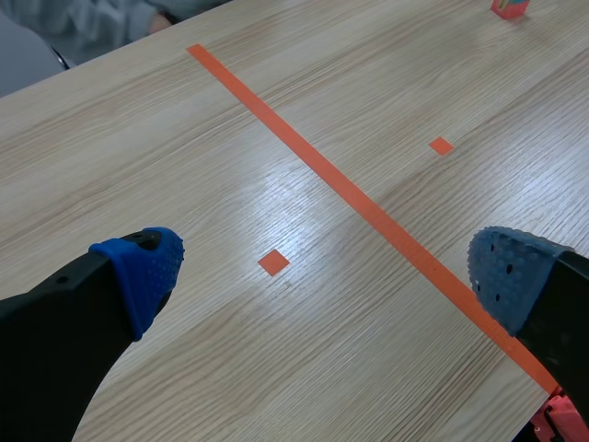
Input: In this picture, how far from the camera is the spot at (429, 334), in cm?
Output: 27.9 cm.
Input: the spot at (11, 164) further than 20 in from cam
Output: No.
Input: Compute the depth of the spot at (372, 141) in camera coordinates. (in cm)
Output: 38.5 cm.
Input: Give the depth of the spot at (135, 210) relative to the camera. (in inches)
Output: 13.7 in.
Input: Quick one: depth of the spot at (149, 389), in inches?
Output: 10.4 in.
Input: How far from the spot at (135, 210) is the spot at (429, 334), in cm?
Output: 28.6 cm.
